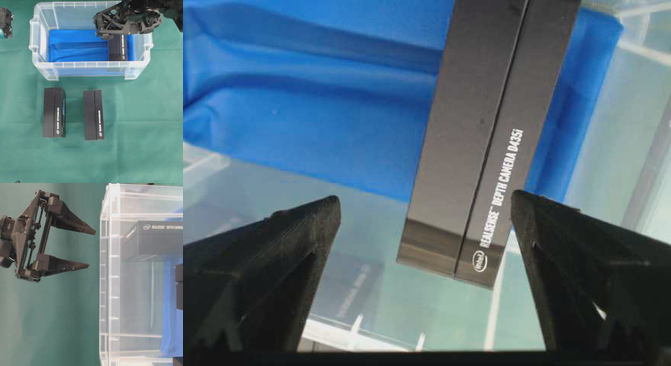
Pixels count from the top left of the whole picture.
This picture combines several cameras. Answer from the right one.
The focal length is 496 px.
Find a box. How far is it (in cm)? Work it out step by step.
Pixel: (488, 130)
Opposite edges: (430, 114), (535, 144)
Size in the image = sqrt((535 - 430)^2 + (144 - 114)^2) = 109 px
Physical size: about 5.0 cm
Depth = focal length * physical size / size in the image = 496 * 5.0 / 109 = 22.8 cm
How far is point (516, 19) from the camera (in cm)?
21.0
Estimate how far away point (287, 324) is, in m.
0.122
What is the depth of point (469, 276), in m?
0.250
